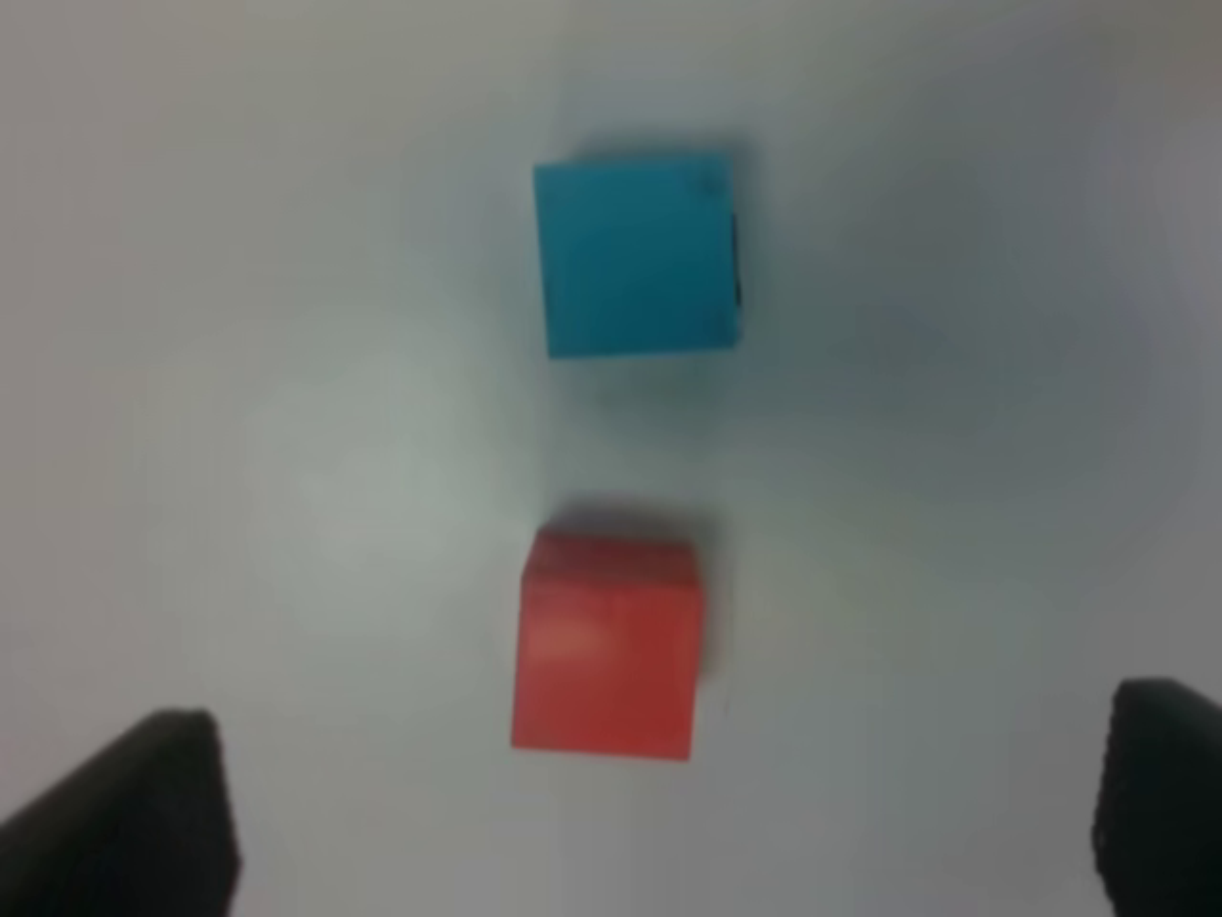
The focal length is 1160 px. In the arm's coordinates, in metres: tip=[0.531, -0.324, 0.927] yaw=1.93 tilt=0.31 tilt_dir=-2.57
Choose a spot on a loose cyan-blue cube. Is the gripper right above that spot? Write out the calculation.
Loose cyan-blue cube: at (638, 255)
Spot straight below the gripper: (646, 516)
Error right in the picture ≈ -0.002 m
Error up in the picture ≈ 0.061 m
Picture right, in the arm's axes = (cos(yaw), sin(yaw)) = (cos(1.93), sin(1.93)) = (-0.352, 0.936)
Picture up, in the arm's axes = (-sin(yaw), cos(yaw)) = (-0.936, -0.352)
Move = error right · picture right + error up · picture up = -0.002 · (-0.352, 0.936) + 0.061 · (-0.936, -0.352) = (-0.056, -0.023) m
New position = tip + move = (0.531, -0.324) + (-0.056, -0.023) = (0.475, -0.347) m
Distance to move = √((-0.056)² + (-0.023)²) = 0.061 m
Lined up (within 0.02 m)? 0.061 ≥ 0.02, so no
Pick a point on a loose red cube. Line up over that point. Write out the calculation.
Loose red cube: at (606, 646)
Spot straight below the gripper: (646, 516)
Error right in the picture ≈ -0.008 m
Error up in the picture ≈ -0.024 m
Picture right, in the arm's axes = (cos(yaw), sin(yaw)) = (cos(1.93), sin(1.93)) = (-0.352, 0.936)
Picture up, in the arm's axes = (-sin(yaw), cos(yaw)) = (-0.936, -0.352)
Move = error right · picture right + error up · picture up = -0.008 · (-0.352, 0.936) + (-0.024) · (-0.936, -0.352) = (0.025, 0.001) m
New position = tip + move = (0.531, -0.324) + (0.025, 0.001) = (0.556, -0.323) m
Distance to move = √(0.025² + 0.001²) = 0.025 m
Already lined up (within 0.02 m)? 0.025 ≥ 0.02, so no
